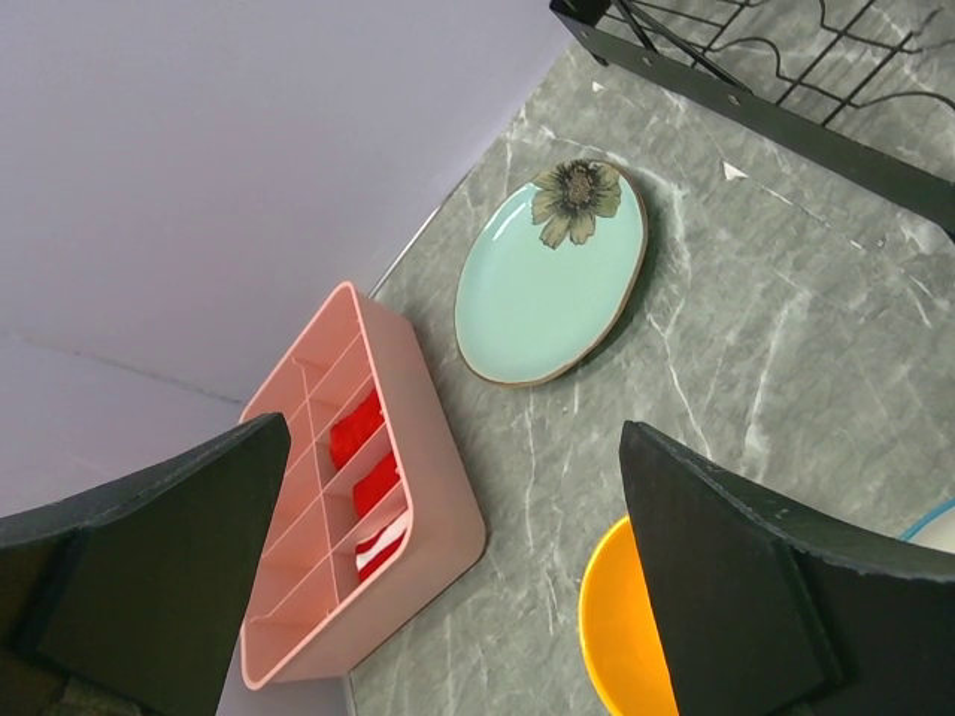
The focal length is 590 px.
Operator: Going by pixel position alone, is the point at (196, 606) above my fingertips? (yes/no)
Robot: no
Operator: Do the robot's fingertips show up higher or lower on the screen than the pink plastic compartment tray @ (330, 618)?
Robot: higher
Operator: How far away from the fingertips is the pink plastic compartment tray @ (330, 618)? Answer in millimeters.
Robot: approximately 327 mm
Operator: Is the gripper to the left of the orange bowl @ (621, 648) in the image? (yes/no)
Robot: yes
